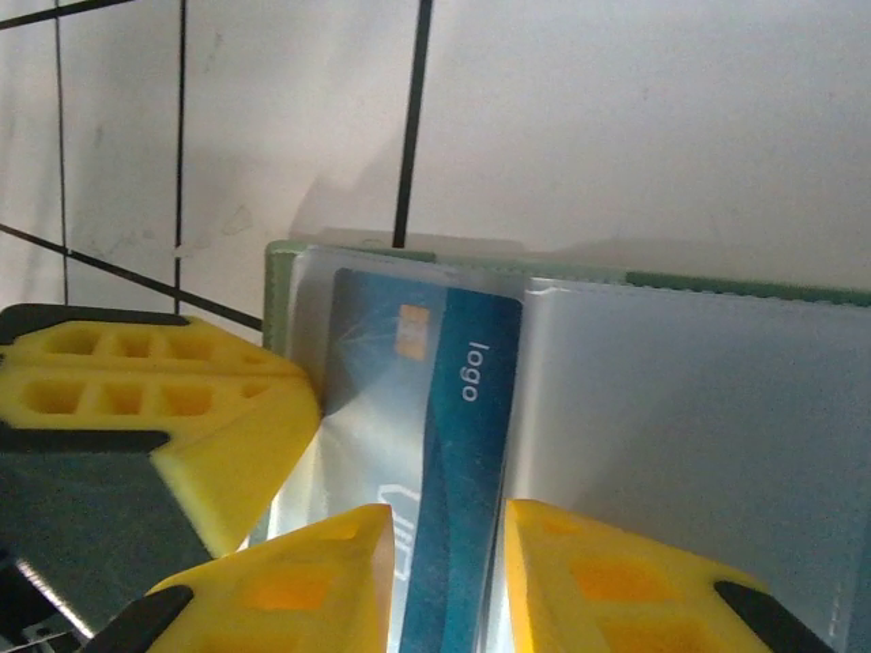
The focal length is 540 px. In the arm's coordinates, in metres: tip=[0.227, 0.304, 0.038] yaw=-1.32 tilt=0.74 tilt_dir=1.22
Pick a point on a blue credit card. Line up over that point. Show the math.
Blue credit card: pixel (422, 395)
Where the gripper would land: (491, 503)
Error right in the image ≈ -0.017 m
Error up in the image ≈ 0.020 m
Image right, in the arm's axes = (cos(yaw), sin(yaw)) = (cos(-1.32), sin(-1.32)) = (0.248, -0.969)
Image up, in the arm's axes = (-sin(yaw), cos(yaw)) = (0.969, 0.248)
Move = error right × image right + error up × image up = -0.017 × (0.248, -0.969) + 0.020 × (0.969, 0.248) = (0.015, 0.021) m
New position = tip + move = (0.227, 0.304) + (0.015, 0.021) = (0.242, 0.325) m
Distance to move = √(0.015² + 0.021²) = 0.026 m
Lined up already (within 0.02 m)? 0.026 ≥ 0.02, so no
